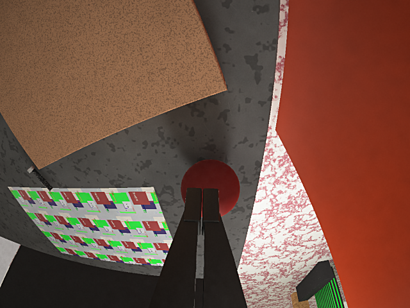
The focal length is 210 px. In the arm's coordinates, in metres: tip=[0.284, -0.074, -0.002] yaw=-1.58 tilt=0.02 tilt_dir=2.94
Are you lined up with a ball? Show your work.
Ball: pixel (213, 179)
Going straight down, the gripper lands at: (205, 125)
Gap right in the image ≈ 0.009 m
Gap up in the image ≈ -0.028 m
Image right, in the arm's axes = (cos(yaw), sin(yaw)) = (cos(-1.58), sin(-1.58)) = (-0.009, -1.000)
Image up, in the arm's axes = (-sin(yaw), cos(yaw)) = (1.000, -0.009)
Move = gap right × image right + gap up × image up = 0.009 × (-0.009, -1.000) + (-0.028) × (1.000, -0.009) = (-0.028, -0.009) m
Target = tip + move = (0.284, -0.074) + (-0.028, -0.009) = (0.256, -0.083) m
Distance to move = √((-0.028)² + (-0.009)²) = 0.029 m
Lined up (within 0.02 m)? 0.029 ≥ 0.02, so no
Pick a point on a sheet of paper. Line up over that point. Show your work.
Sheet of paper: pixel (100, 222)
Going straight down, the gripper lands at: (205, 125)
Gap right in the image ≈ -0.155 m
Gap up in the image ≈ -0.166 m
Image right, in the arm's axes = (cos(yaw), sin(yaw)) = (cos(-1.58), sin(-1.58)) = (-0.009, -1.000)
Image up, in the arm's axes = (-sin(yaw), cos(yaw)) = (1.000, -0.009)
Move = gap right × image right + gap up × image up = -0.155 × (-0.009, -1.000) + (-0.166) × (1.000, -0.009) = (-0.165, 0.156) m
Target = tip + move = (0.284, -0.074) + (-0.165, 0.156) = (0.119, 0.082) m
Distance to move = √((-0.165)² + 0.156²) = 0.227 m
Already lined up (within 0.02 m)? 0.227 ≥ 0.02, so no
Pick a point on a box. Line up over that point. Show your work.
Box: pixel (98, 68)
Going straight down, the gripper lands at: (205, 125)
Gap right in the image ≈ -0.078 m
Gap up in the image ≈ 0.064 m
Image right, in the arm's axes = (cos(yaw), sin(yaw)) = (cos(-1.58), sin(-1.58)) = (-0.009, -1.000)
Image up, in the arm's axes = (-sin(yaw), cos(yaw)) = (1.000, -0.009)
Move = gap right × image right + gap up × image up = -0.078 × (-0.009, -1.000) + 0.064 × (1.000, -0.009) = (0.065, 0.077) m
Target = tip + move = (0.284, -0.074) + (0.065, 0.077) = (0.349, 0.003) m
Distance to move = √(0.065² + 0.077²) = 0.101 m
Already lined up (within 0.02 m)? 0.101 ≥ 0.02, so no
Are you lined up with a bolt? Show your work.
Bolt: pixel (40, 176)
Going straight down, the gripper lands at: (205, 125)
Gap right in the image ≈ -0.224 m
Gap up in the image ≈ -0.073 m
Image right, in the arm's axes = (cos(yaw), sin(yaw)) = (cos(-1.58), sin(-1.58)) = (-0.009, -1.000)
Image up, in the arm's axes = (-sin(yaw), cos(yaw)) = (1.000, -0.009)
Move = gap right × image right + gap up × image up = -0.224 × (-0.009, -1.000) + (-0.073) × (1.000, -0.009) = (-0.071, 0.225) m
Target = tip + move = (0.284, -0.074) + (-0.071, 0.225) = (0.213, 0.151) m
Distance to move = √((-0.071)² + 0.225²) = 0.236 m
Lined up (within 0.02 m)? 0.236 ≥ 0.02, so no
